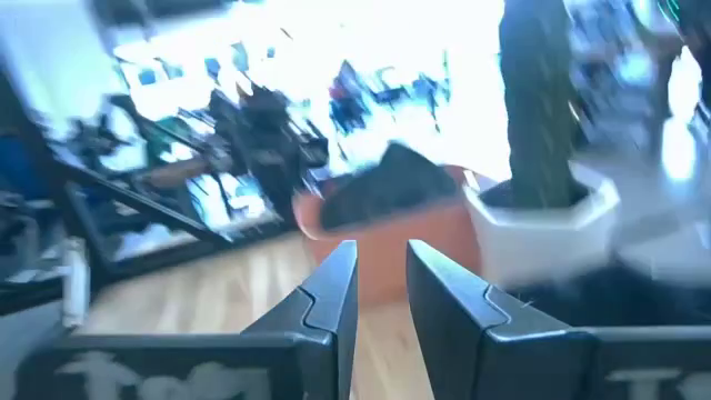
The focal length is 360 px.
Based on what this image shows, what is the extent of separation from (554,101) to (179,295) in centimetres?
59.9

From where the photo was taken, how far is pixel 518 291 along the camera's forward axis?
0.833 feet

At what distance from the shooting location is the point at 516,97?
1.090 ft

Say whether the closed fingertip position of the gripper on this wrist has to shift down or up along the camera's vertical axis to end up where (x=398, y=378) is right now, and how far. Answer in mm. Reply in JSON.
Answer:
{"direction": "down", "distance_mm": 162}

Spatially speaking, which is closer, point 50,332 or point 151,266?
point 50,332

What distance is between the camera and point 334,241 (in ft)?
1.395

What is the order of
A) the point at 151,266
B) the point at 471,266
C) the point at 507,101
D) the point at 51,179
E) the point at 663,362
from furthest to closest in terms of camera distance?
the point at 151,266 → the point at 51,179 → the point at 471,266 → the point at 507,101 → the point at 663,362

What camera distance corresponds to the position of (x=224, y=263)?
0.671 metres

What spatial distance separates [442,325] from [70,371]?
64 millimetres

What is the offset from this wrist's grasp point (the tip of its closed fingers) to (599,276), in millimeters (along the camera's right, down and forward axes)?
(129, 24, 94)

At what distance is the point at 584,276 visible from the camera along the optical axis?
0.693 ft

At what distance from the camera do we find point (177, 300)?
0.579 m

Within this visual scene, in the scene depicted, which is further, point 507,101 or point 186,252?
point 186,252

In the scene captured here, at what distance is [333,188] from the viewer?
21.43 inches

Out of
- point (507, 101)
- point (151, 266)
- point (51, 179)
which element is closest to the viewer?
point (507, 101)

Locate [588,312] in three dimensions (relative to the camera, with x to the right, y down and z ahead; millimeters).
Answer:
(144, 69, 220)

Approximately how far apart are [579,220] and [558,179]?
0.049m

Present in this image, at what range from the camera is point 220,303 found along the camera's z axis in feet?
1.804

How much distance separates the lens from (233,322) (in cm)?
50.0

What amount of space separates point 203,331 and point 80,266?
0.305 metres

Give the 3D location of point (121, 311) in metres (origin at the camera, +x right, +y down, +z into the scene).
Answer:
(-0.376, 0.179, 0.578)

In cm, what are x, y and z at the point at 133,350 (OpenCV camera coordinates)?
(-2.1, 1.4, 3.3)

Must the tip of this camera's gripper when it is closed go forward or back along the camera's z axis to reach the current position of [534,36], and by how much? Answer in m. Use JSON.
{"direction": "forward", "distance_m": 0.196}

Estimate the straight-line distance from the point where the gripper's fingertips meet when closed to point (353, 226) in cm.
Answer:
44.2

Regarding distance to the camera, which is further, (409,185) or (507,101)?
(409,185)

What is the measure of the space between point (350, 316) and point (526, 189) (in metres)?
0.332

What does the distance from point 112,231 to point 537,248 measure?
2.297ft
